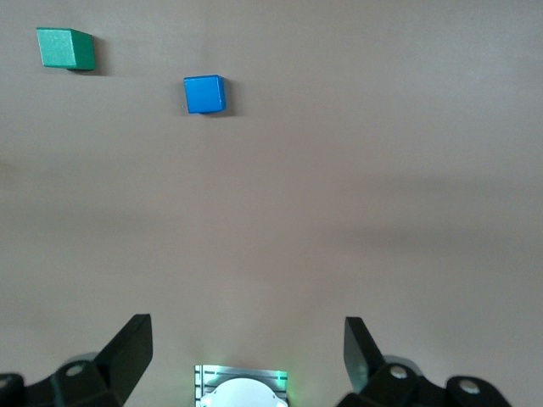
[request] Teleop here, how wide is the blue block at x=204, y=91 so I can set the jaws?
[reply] 0.054 m
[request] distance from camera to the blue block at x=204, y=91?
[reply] 0.467 m
